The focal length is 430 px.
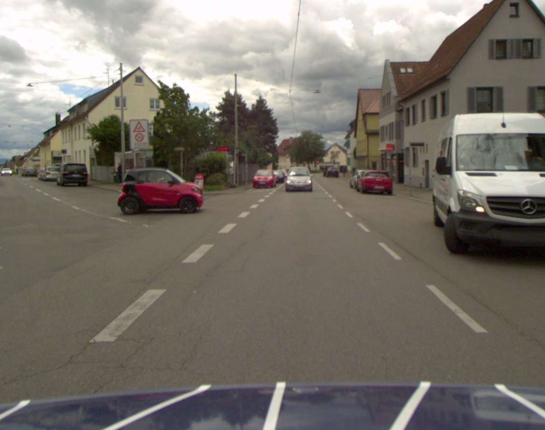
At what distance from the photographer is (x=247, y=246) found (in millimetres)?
8987

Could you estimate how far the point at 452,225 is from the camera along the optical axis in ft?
23.3

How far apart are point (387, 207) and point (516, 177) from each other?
34.0 feet

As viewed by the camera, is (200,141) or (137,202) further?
(200,141)

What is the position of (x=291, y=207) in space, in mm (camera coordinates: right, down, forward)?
(744, -319, 16280)

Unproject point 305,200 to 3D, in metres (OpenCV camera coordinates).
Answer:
(1.57, -0.77, 20.50)

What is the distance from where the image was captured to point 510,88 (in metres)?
22.9

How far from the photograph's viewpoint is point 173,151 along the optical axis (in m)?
28.8

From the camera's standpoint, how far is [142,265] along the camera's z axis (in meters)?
7.64

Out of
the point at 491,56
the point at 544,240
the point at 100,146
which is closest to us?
the point at 544,240

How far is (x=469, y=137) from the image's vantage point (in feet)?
25.2

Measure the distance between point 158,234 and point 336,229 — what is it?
4.49 meters

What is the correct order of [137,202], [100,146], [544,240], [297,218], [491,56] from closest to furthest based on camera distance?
[544,240]
[297,218]
[137,202]
[491,56]
[100,146]

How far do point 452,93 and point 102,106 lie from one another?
3543cm

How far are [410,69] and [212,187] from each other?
79.5 feet

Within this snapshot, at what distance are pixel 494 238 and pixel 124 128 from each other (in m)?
30.1

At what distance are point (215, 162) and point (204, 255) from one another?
77.1 ft

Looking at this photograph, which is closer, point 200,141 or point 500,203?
point 500,203

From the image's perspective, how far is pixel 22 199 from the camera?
72.8 feet

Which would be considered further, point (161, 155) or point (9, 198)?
point (161, 155)

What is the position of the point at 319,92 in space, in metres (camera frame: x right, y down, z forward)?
(3.76, -9.87, 33.28)

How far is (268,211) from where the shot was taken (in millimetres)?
15620

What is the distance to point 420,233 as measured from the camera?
10.4 meters
